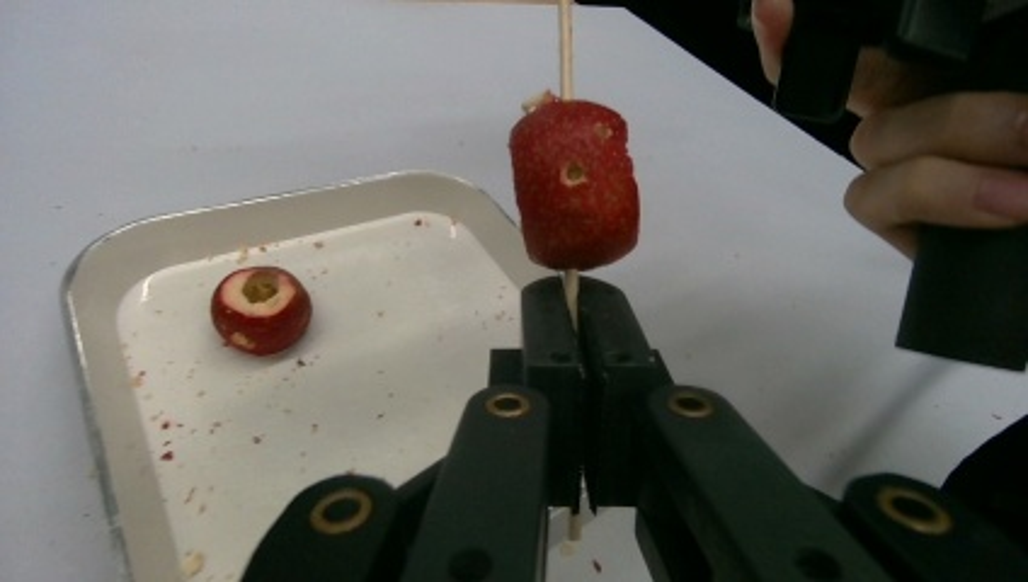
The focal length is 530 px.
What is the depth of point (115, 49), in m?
0.275
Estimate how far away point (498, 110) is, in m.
0.329
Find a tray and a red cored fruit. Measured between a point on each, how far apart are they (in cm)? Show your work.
Tray: at (226, 428), depth ≈ 15.2 cm
Red cored fruit: at (263, 309), depth ≈ 16.1 cm
Offset in the image plane ≈ 3.5 cm
Depth offset = 16.1 − 15.2 = 0.9 cm
Distance = √(offset in the image plane² + depth offset²) = √(3.5² + 0.9²) = 3.6 cm
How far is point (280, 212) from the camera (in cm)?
20.2
